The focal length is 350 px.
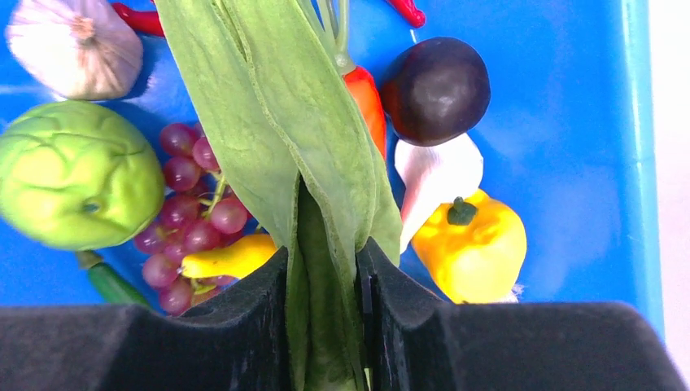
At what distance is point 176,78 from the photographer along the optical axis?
0.19 meters

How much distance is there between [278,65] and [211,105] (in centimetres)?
2.9

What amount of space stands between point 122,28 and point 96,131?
52 millimetres

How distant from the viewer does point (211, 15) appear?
4.47 inches

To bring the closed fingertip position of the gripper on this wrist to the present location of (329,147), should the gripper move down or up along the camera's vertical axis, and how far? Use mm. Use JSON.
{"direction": "up", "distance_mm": 36}

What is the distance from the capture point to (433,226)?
24.9cm

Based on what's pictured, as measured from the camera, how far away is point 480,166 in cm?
24.5

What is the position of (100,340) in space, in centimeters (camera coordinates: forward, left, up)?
(3.2, 2.2, -1.3)

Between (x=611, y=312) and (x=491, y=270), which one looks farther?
(x=491, y=270)

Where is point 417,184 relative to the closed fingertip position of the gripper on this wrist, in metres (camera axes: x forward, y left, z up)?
(0.090, -0.054, 0.027)

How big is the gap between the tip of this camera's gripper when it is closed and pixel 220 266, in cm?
6.5

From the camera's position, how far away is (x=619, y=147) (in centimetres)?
16.7

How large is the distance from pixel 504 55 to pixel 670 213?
225 millimetres

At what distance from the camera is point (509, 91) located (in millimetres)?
204

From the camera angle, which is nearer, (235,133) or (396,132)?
(235,133)

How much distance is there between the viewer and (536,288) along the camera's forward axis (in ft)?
0.91

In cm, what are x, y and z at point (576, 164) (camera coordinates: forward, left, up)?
(19.1, -12.5, 1.8)

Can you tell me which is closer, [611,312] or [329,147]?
[611,312]

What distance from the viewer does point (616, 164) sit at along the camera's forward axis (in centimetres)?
17.2

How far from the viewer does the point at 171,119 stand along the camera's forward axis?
0.653ft

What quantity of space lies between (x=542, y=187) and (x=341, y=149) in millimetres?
156

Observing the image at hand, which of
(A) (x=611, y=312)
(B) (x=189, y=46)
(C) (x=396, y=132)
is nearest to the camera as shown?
(A) (x=611, y=312)

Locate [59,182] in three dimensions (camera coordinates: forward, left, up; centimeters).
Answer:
(13.5, 11.1, 0.6)

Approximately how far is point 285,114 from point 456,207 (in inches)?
6.19

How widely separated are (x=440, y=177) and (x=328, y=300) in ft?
0.47

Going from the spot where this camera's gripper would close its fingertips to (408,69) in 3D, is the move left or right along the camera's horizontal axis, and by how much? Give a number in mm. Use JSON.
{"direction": "right", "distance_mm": 42}

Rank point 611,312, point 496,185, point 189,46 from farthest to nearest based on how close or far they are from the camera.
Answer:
point 496,185, point 189,46, point 611,312
